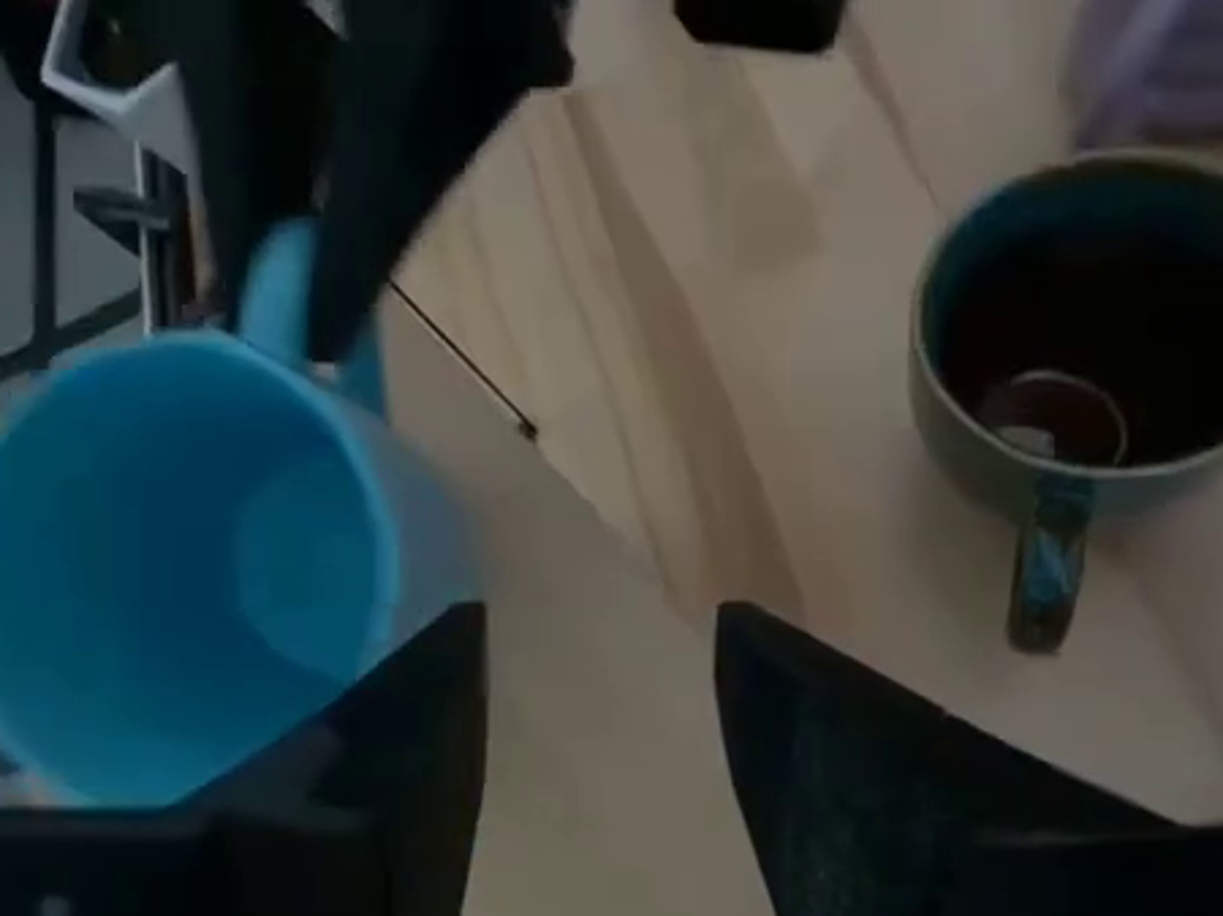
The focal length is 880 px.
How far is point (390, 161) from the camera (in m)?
0.15
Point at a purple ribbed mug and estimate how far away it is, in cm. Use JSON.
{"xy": [1186, 66], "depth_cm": 31.4}
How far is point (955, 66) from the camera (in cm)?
39.9
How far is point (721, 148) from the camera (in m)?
0.43
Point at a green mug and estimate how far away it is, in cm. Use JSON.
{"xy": [1118, 330], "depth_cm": 29.8}
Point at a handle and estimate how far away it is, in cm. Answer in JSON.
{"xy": [1053, 534], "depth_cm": 23.6}
